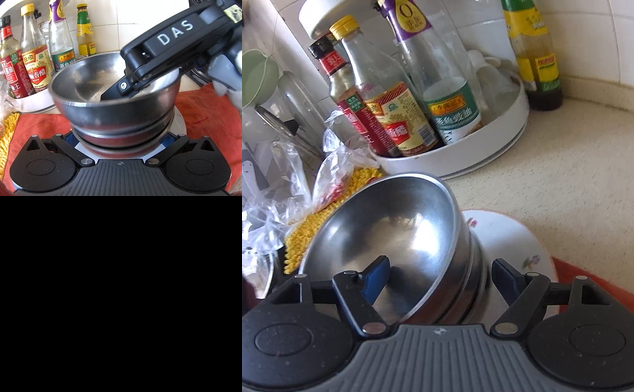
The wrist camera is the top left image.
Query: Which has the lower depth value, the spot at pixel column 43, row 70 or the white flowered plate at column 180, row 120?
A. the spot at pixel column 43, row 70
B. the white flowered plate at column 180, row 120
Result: B
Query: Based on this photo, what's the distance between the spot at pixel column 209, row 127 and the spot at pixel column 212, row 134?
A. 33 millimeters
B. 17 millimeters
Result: B
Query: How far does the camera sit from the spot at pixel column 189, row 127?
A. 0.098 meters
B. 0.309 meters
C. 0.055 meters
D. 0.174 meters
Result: D
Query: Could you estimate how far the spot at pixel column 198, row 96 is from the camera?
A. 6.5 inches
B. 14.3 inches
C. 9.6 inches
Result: C
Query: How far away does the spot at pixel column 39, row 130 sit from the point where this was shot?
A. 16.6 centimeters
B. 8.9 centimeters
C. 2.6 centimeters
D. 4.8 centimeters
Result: A
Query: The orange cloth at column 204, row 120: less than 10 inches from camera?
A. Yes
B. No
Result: A
